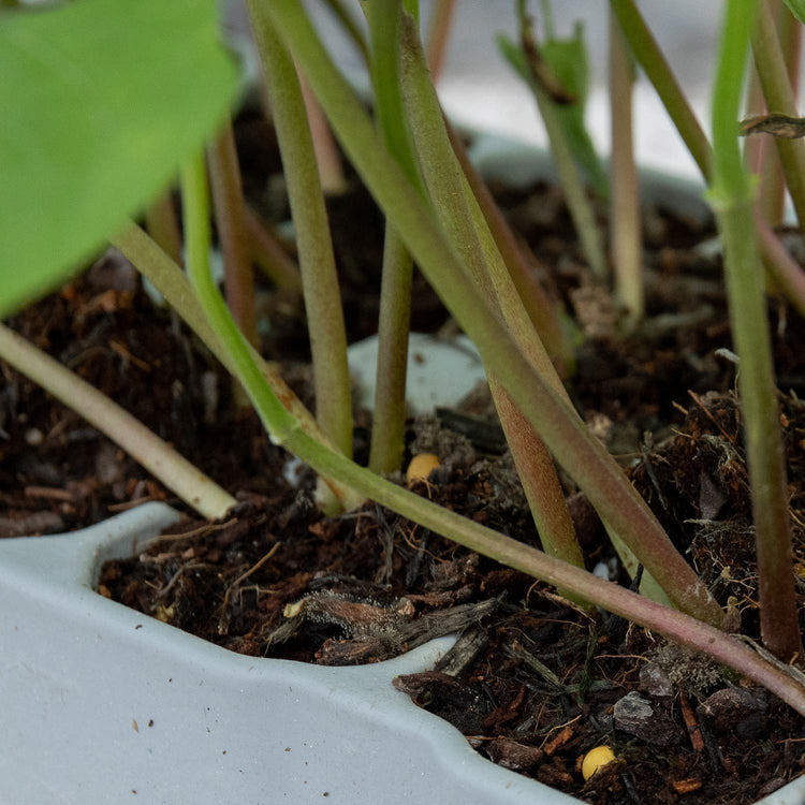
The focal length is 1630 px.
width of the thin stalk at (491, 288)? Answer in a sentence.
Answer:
The breadth of the thin stalk at (491, 288) is about 0.003 meters.
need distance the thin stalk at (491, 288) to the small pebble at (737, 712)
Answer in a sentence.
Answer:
Measured point to point, the thin stalk at (491, 288) and the small pebble at (737, 712) are 0.053 meters apart.
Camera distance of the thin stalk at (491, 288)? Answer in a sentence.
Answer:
The camera sees the thin stalk at (491, 288) at a depth of 0.184 meters.
